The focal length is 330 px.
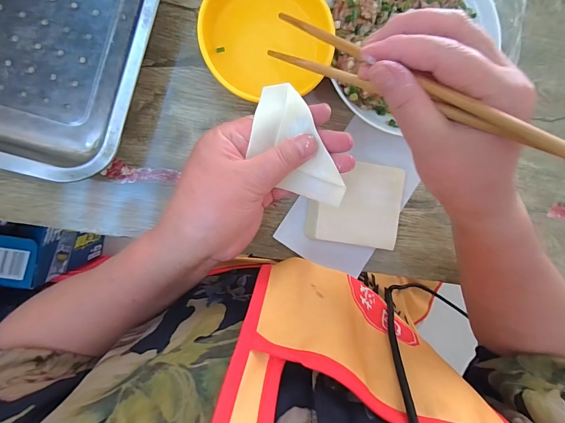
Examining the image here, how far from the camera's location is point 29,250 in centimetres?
70.5

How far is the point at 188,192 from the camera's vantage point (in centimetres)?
21.9

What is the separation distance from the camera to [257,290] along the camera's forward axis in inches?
9.21

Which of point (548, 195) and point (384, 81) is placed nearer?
point (384, 81)

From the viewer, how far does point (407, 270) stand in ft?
1.17

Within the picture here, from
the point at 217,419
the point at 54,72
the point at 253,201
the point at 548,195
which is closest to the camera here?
the point at 217,419

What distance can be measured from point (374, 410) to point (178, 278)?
150mm

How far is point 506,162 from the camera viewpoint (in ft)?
0.60

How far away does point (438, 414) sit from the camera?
0.20m

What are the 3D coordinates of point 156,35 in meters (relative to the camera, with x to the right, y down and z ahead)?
(-0.118, -0.165, 0.300)

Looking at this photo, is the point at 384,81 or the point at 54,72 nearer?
the point at 384,81

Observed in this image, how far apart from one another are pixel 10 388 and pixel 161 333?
11.0 centimetres

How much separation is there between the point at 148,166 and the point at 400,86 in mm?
237

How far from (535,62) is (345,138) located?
0.929ft

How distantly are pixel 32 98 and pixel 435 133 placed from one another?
13.16 inches

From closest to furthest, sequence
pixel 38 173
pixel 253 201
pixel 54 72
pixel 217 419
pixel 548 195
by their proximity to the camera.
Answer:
pixel 217 419
pixel 253 201
pixel 38 173
pixel 54 72
pixel 548 195

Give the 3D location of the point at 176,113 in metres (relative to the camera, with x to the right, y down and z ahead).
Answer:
(-0.101, -0.094, 0.309)

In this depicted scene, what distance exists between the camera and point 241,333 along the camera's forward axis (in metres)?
0.20

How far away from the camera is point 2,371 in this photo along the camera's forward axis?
245mm

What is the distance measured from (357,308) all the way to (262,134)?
15.4cm

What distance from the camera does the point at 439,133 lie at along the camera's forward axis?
7.38 inches

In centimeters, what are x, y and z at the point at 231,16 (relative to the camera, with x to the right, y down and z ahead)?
(-4.3, -16.6, 27.1)

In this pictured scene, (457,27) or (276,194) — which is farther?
(276,194)
